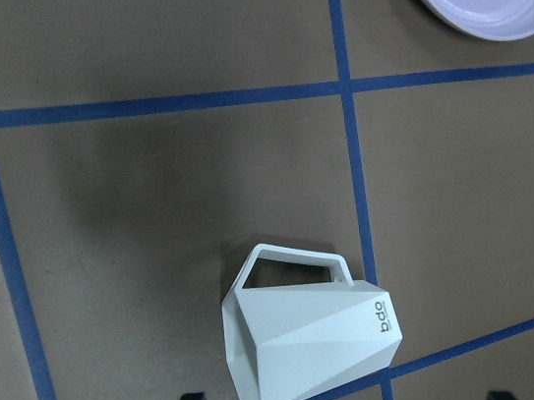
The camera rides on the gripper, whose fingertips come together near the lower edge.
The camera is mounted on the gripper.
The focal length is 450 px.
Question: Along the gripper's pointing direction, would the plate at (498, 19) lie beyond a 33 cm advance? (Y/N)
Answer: N

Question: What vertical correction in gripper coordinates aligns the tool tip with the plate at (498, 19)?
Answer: up by 21.5 cm

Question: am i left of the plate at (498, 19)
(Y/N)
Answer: Y

